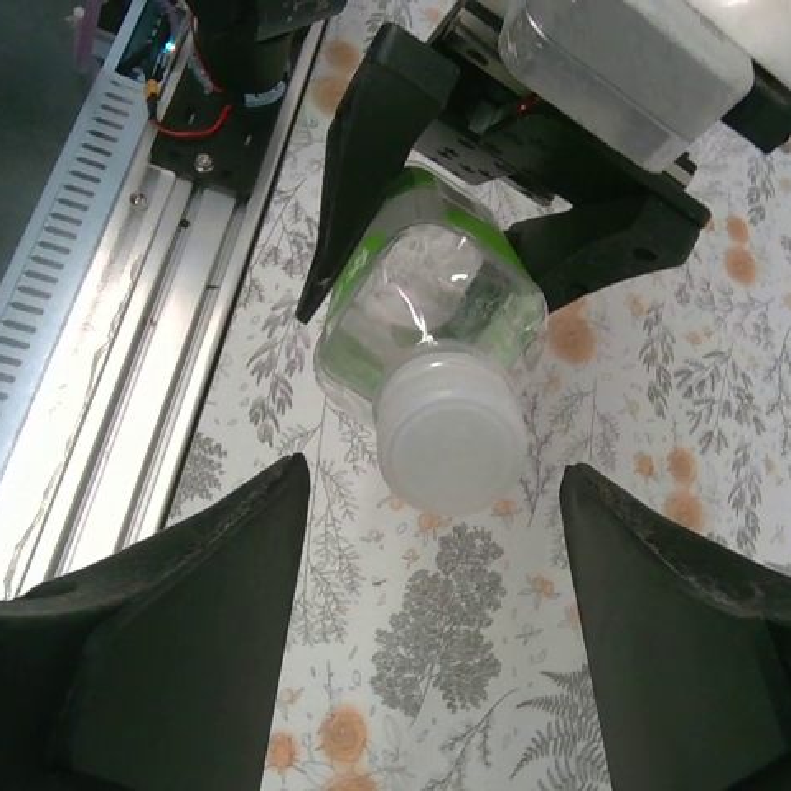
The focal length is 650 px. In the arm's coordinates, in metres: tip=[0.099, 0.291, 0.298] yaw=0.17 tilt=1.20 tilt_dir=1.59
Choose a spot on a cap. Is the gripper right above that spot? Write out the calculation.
Cap: pixel (447, 437)
Where the gripper would land: (433, 476)
Gap right in the picture ~ -0.002 m
Gap up in the picture ~ 0.005 m
Picture right, in the arm's axes = (cos(yaw), sin(yaw)) = (cos(0.17), sin(0.17)) = (0.986, 0.169)
Picture up, in the arm's axes = (-sin(yaw), cos(yaw)) = (-0.169, 0.986)
Move = gap right * picture right + gap up * picture up = -0.002 * (0.986, 0.169) + 0.005 * (-0.169, 0.986) = (-0.003, 0.005) m
Target = tip + move = (0.099, 0.291) + (-0.003, 0.005) = (0.096, 0.296) m
Distance to move = sqrt((-0.003)**2 + 0.005**2) = 0.006 m
Lined up (within 0.02 m)? 0.006 < 0.02, so yes
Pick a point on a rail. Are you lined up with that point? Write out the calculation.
Rail: pixel (109, 330)
Where the gripper would land: (433, 476)
Gap right in the picture ~ -0.110 m
Gap up in the picture ~ 0.130 m
Picture right, in the arm's axes = (cos(yaw), sin(yaw)) = (cos(0.17), sin(0.17)) = (0.986, 0.169)
Picture up, in the arm's axes = (-sin(yaw), cos(yaw)) = (-0.169, 0.986)
Move = gap right * picture right + gap up * picture up = -0.110 * (0.986, 0.169) + 0.130 * (-0.169, 0.986) = (-0.130, 0.110) m
Target = tip + move = (0.099, 0.291) + (-0.130, 0.110) = (-0.031, 0.401) m
Distance to move = sqrt((-0.130)**2 + 0.110**2) = 0.170 m
Lined up (within 0.02 m)? 0.170 >= 0.02, so no
